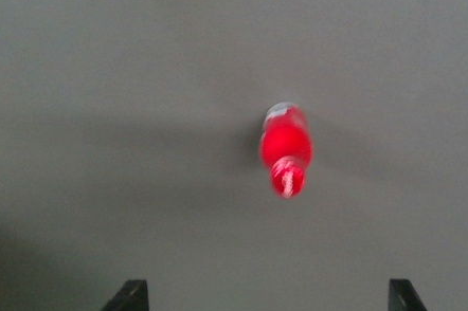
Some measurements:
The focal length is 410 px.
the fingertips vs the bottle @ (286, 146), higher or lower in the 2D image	lower
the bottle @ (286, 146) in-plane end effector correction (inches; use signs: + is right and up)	(0, 1)
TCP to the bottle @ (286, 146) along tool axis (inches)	8
